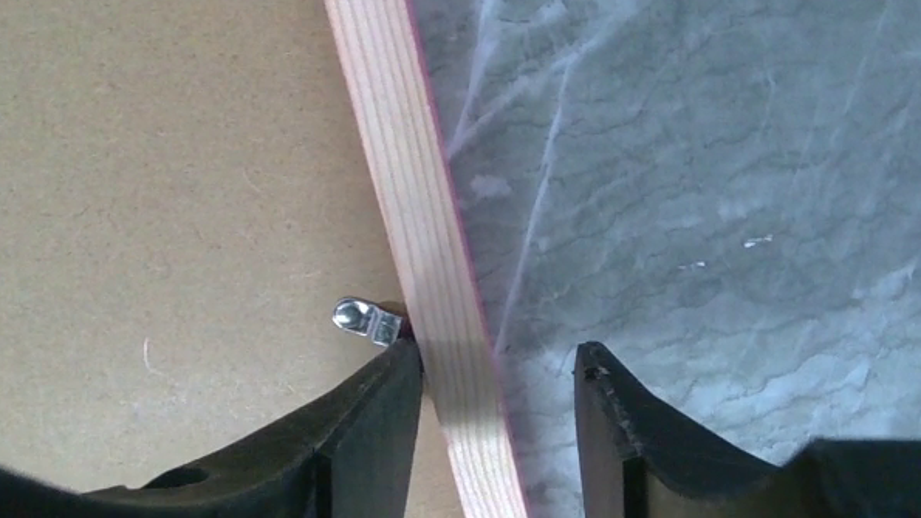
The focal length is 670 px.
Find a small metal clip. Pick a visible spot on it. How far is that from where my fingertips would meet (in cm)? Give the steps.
Where the fingertips would meet: at (498, 355), depth ~ 14.9 cm
Small metal clip: at (364, 319), depth ~ 15.1 cm
Ahead = object depth - fingertip depth = 15.1 - 14.9 = 0.2 cm
Right of the fingertips ~ -3.0 cm
Down from the fingertips ~ -0.8 cm
Distance = sqrt(ahead**2 + right**2 + down**2) = sqrt(0.2**2 + (-3.0)**2 + (-0.8)**2) = 3.1 cm
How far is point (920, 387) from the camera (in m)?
0.184
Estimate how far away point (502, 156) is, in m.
0.153
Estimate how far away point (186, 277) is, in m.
0.144
